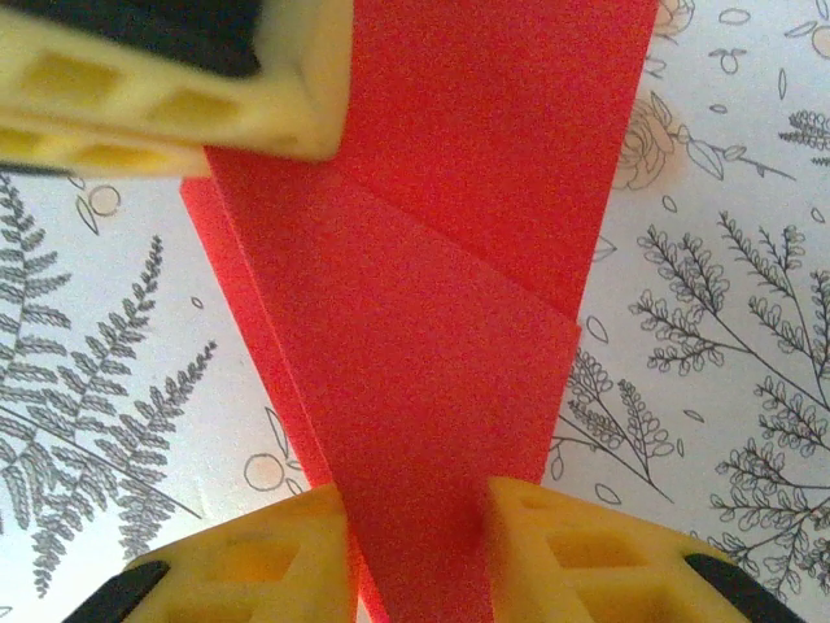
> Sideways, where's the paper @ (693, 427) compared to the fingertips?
Right by 0.062 m.
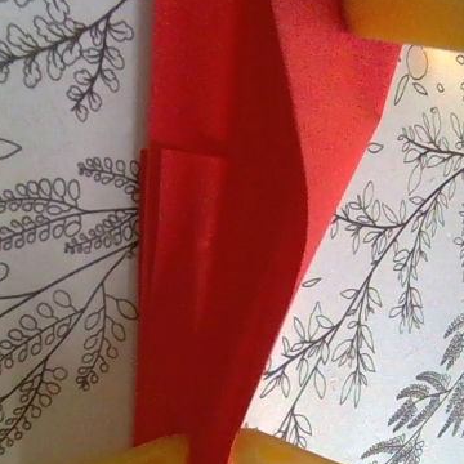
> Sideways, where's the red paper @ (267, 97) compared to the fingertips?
Right by 0.010 m.
